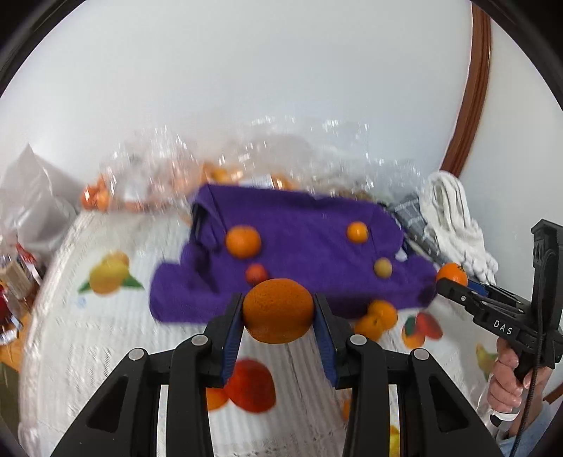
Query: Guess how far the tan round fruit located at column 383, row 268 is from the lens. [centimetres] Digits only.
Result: 26.8
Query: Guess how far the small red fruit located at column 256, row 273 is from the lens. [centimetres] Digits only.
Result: 21.9
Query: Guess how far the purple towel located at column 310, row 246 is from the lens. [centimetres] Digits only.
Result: 29.9
